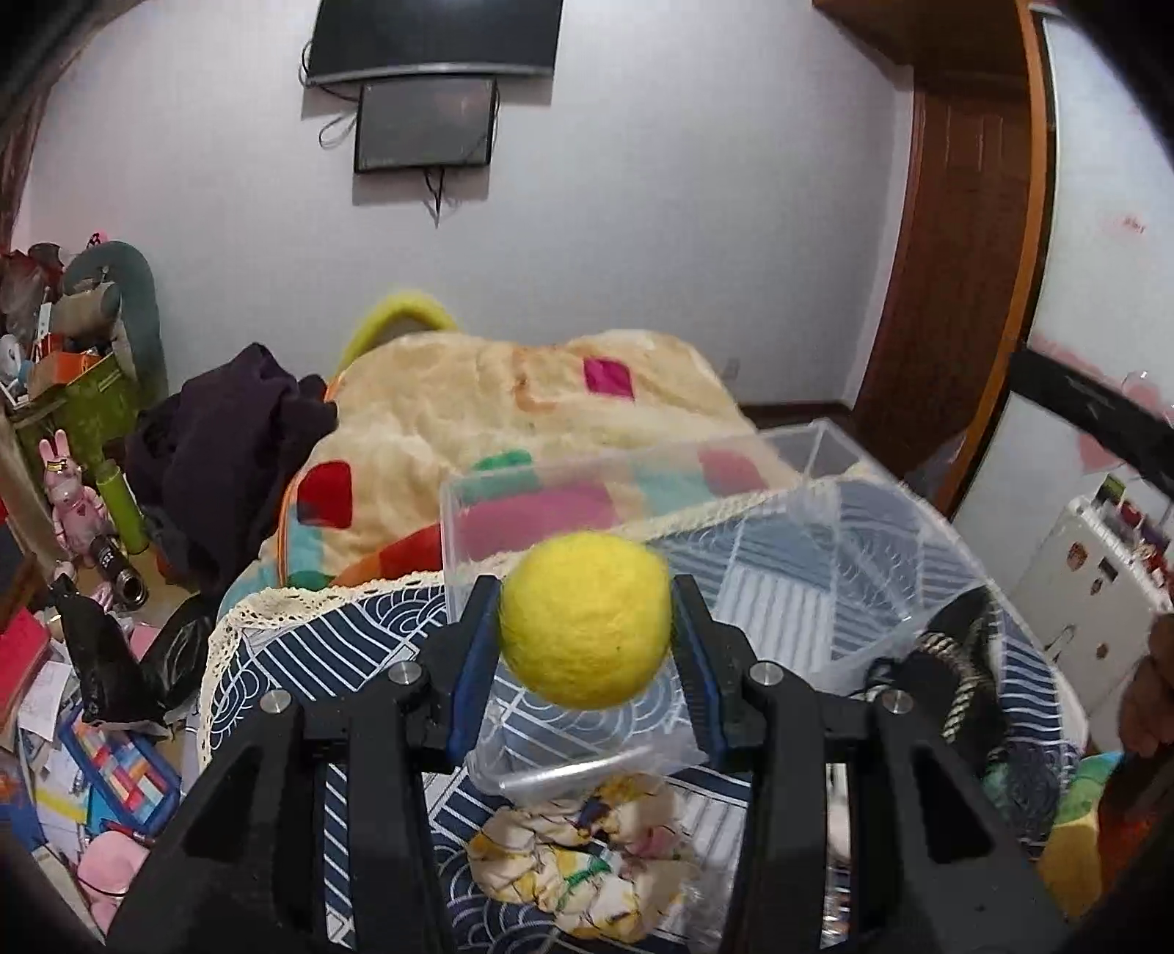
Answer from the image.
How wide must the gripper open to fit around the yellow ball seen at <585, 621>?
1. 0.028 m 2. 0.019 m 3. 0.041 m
3. 0.041 m

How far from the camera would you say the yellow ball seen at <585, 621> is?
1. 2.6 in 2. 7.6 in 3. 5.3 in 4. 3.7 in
4. 3.7 in

